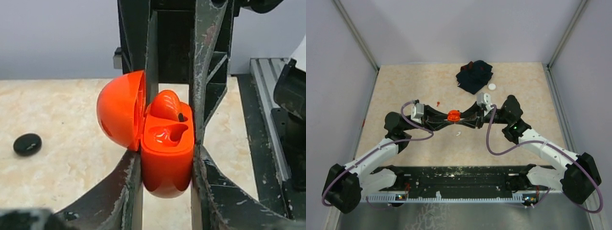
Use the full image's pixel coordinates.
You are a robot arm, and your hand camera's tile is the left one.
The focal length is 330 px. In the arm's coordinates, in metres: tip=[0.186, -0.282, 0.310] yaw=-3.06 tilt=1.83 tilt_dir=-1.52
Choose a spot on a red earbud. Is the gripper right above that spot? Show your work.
Red earbud: pixel (172, 108)
Spot straight below the gripper: (169, 153)
Offset right in the image ≈ 0.004 m
Offset up in the image ≈ 0.003 m
Image right, in the arm's axes = (cos(yaw), sin(yaw)) = (cos(-3.06), sin(-3.06)) = (-0.997, -0.082)
Image up, in the arm's axes = (-sin(yaw), cos(yaw)) = (0.082, -0.997)
Move = offset right × image right + offset up × image up = 0.004 × (-0.997, -0.082) + 0.003 × (0.082, -0.997) = (-0.004, -0.003) m
Goal = tip + move = (0.186, -0.282) + (-0.004, -0.003) = (0.182, -0.285) m
Distance to move = √((-0.004)² + (-0.003)²) = 0.005 m
Lined up (within 0.02 m)? 0.005 < 0.02, so yes
